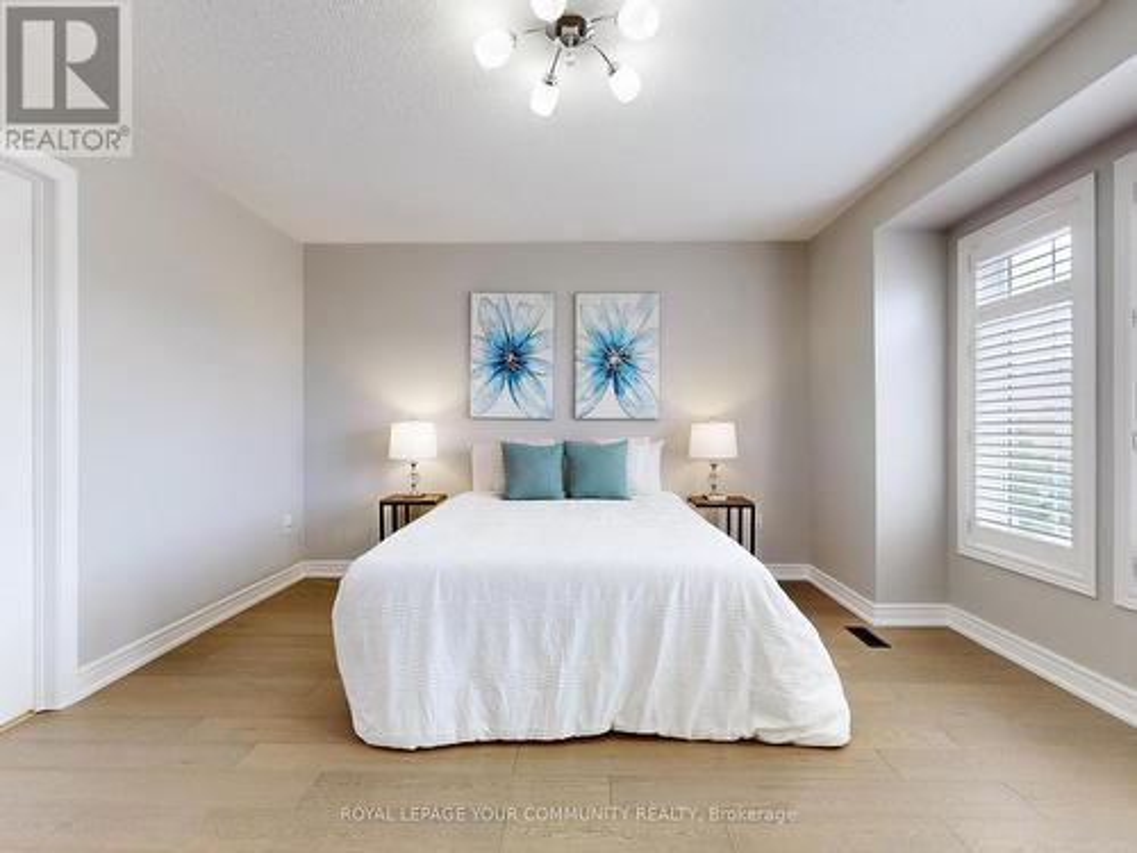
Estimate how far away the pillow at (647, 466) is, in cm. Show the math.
Edges: (646, 437), (643, 494)
Physical size ~ 39.4 cm
Apparent size = sqrt((646 - 643)**2 + (494 - 437)**2) = 57 px
Focal length ~ 580 px
Distance = focal length * physical size / apparent size = 580 * 39.4 / 57 = 400.9 cm
